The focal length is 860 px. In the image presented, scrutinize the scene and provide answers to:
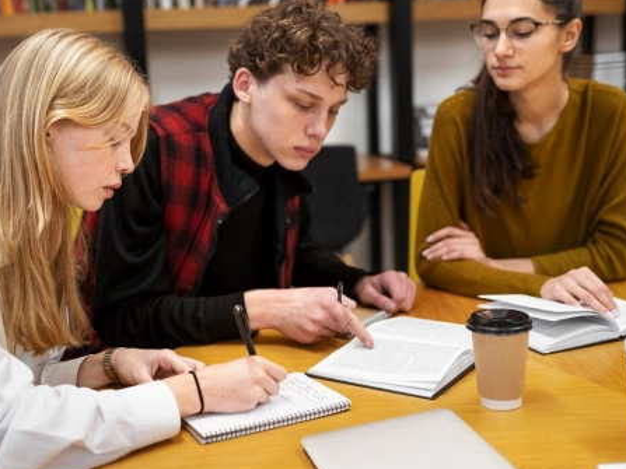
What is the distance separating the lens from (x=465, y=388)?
1.25 metres

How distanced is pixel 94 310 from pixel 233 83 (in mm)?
519

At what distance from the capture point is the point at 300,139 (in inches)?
64.4

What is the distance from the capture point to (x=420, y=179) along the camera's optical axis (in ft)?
7.45

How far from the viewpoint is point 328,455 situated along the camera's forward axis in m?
0.99

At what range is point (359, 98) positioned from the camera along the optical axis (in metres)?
3.74

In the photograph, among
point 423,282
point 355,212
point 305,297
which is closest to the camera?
point 305,297

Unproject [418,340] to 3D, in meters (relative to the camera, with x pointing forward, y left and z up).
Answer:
(1.44, -0.17, -0.18)

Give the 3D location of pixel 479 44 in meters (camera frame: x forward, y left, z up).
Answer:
(2.05, -0.39, 0.45)

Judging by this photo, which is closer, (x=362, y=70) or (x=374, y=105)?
(x=362, y=70)

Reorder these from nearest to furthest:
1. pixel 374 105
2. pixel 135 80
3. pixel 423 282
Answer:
pixel 135 80 < pixel 423 282 < pixel 374 105

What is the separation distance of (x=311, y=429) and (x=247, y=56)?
0.80 m

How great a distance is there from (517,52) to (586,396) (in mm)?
989

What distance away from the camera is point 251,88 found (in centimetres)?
168

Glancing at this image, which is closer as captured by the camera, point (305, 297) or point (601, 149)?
point (305, 297)

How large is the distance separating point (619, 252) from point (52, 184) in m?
1.26

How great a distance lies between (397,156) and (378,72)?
461mm

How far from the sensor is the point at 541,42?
6.50 ft

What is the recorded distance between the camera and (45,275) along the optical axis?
1171 mm

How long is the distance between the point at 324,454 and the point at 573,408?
386mm

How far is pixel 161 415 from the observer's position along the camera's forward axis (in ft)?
3.53

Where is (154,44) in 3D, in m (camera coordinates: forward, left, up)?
(3.47, 0.64, 0.77)

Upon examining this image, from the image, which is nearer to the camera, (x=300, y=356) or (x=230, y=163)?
(x=300, y=356)
